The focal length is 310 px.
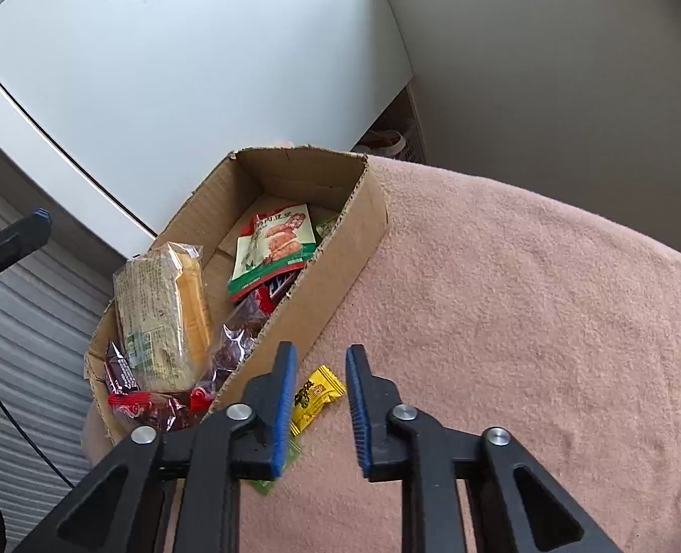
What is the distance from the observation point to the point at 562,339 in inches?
6.10

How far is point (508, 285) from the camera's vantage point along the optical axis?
18.6cm

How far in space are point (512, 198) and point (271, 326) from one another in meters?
0.20

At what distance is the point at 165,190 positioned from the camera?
309mm

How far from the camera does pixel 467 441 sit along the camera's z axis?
0.238 ft

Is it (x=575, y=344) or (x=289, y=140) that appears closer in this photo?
(x=575, y=344)

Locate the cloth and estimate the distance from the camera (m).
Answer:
[517, 308], 0.176 m

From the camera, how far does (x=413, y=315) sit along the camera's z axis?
0.664 ft

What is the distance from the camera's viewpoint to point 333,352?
21.0cm

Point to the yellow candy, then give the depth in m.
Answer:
[315,399], 0.190 m

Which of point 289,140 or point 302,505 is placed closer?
point 302,505

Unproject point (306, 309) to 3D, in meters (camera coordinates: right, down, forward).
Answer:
(-0.021, 0.020, 0.192)

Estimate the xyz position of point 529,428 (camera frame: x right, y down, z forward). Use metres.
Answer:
(0.111, 0.087, 0.139)

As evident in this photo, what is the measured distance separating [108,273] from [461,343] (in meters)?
0.49

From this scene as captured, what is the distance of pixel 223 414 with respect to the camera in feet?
0.24

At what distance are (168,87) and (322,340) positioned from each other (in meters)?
0.31

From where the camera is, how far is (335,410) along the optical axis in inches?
7.39

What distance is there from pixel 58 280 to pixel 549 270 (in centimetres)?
58.7
